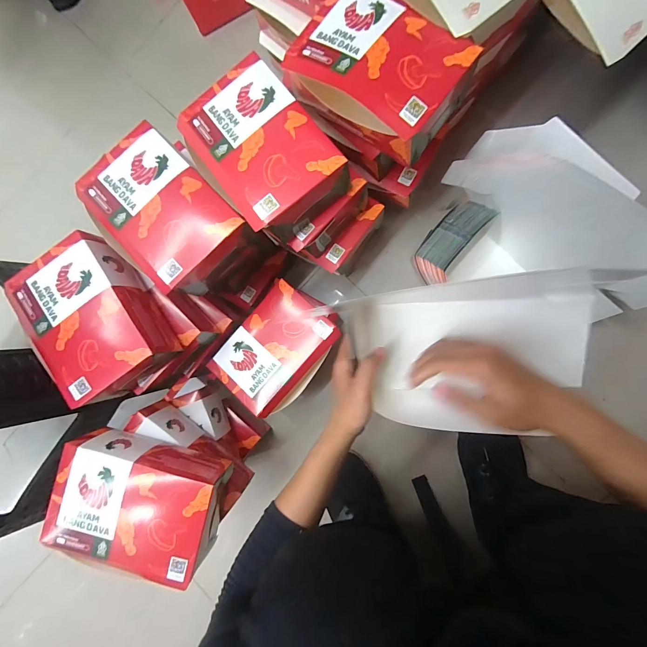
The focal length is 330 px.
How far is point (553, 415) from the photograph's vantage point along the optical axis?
0.953ft

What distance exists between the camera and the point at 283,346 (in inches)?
18.37

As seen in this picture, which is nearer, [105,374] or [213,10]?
[105,374]

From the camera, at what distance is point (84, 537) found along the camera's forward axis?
1.163 ft

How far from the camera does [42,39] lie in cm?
73.6

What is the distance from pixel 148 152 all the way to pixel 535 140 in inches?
20.28

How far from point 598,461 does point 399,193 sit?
0.372 m

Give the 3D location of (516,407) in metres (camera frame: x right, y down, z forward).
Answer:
(0.170, 0.074, 0.289)

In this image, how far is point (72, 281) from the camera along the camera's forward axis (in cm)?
37.4

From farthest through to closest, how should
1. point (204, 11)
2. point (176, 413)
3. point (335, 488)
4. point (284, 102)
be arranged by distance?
point (204, 11)
point (335, 488)
point (176, 413)
point (284, 102)

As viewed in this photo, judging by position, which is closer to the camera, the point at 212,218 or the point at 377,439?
the point at 212,218

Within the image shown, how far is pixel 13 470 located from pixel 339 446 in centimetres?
77.5

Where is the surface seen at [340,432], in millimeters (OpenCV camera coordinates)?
(18, 120, 363)

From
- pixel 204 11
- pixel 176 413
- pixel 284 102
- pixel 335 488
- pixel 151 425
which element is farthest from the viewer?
pixel 204 11

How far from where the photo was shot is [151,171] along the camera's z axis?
0.369m

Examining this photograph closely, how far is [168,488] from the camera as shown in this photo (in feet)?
1.144

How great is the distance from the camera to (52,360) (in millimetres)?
380

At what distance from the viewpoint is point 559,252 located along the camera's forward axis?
47.8 cm

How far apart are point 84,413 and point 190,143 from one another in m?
0.395

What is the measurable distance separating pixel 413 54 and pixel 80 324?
0.455 m

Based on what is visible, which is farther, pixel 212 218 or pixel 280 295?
pixel 280 295

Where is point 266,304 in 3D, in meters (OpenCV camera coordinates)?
(-0.084, -0.028, 0.483)

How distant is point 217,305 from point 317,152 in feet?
0.909
